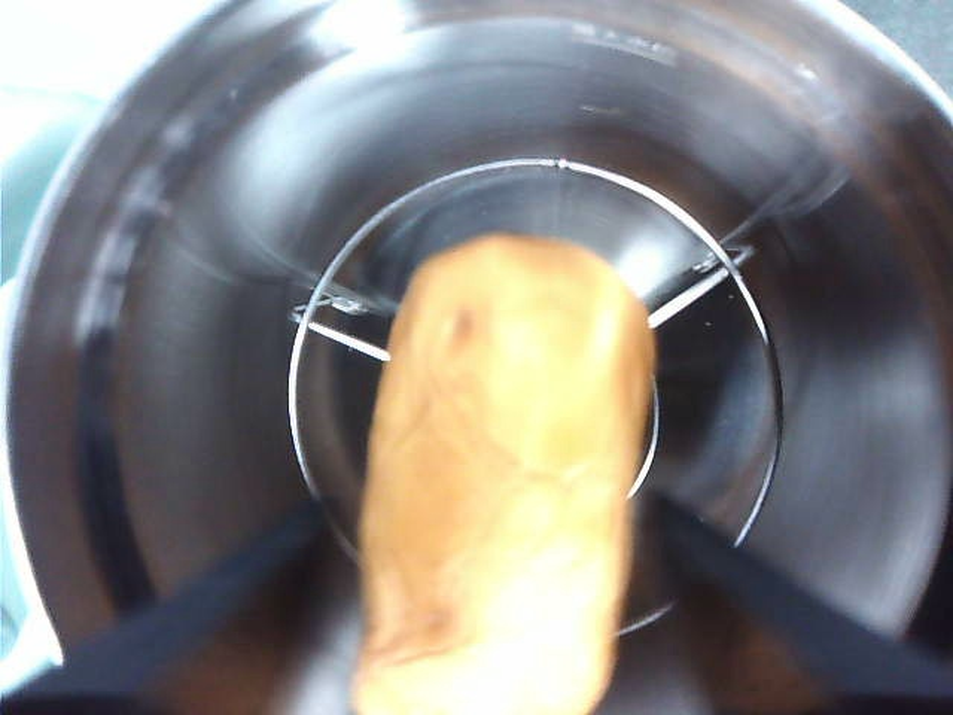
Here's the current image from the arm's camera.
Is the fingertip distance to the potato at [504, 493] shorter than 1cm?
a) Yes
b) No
b
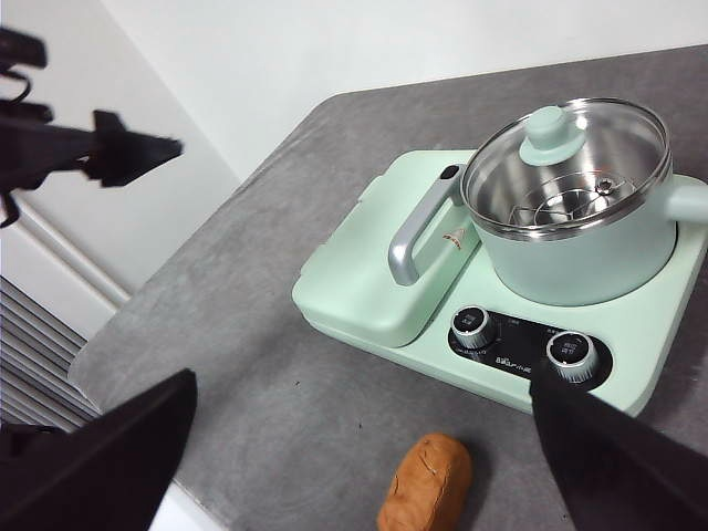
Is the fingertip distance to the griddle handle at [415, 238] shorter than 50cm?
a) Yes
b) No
a
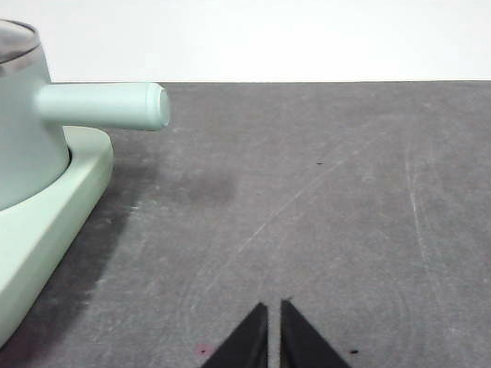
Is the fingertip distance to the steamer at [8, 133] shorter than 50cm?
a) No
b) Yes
b
